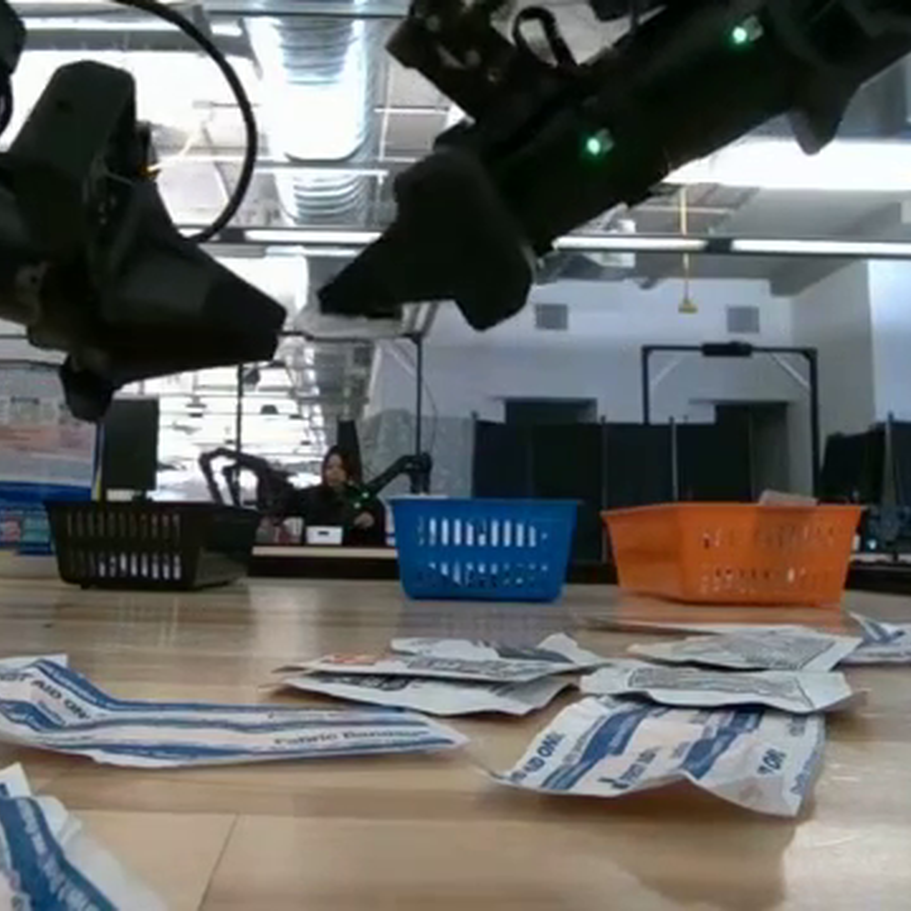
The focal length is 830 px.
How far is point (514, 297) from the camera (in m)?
0.277
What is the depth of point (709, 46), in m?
0.290
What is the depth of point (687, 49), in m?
0.294
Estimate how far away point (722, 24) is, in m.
0.289
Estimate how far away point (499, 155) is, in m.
0.323
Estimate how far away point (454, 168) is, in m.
0.266
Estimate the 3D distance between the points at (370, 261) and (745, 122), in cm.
15.2
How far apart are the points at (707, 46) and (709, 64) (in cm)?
0.6
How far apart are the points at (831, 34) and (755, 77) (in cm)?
5.2
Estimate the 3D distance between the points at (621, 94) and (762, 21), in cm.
4.9
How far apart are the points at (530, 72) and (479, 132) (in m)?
0.028
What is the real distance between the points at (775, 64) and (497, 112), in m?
0.096
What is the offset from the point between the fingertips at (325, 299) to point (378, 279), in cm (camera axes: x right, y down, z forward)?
2.4, -0.5, -2.3
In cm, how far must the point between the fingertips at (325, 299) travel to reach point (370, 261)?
3.5
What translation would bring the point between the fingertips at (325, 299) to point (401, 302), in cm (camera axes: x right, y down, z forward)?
3.4, 0.5, -2.3
